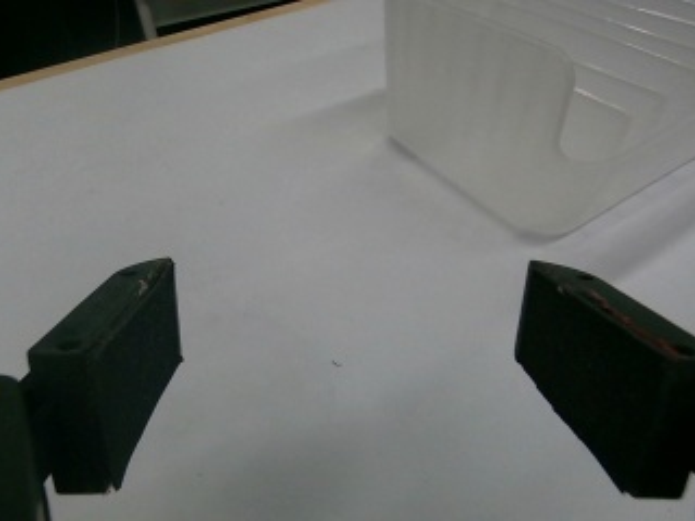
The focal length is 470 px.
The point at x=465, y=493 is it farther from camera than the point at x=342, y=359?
nope
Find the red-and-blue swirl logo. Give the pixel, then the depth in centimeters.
I don't see a red-and-blue swirl logo.
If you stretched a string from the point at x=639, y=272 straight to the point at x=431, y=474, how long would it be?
14.4 cm
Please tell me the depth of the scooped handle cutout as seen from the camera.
22.3 cm
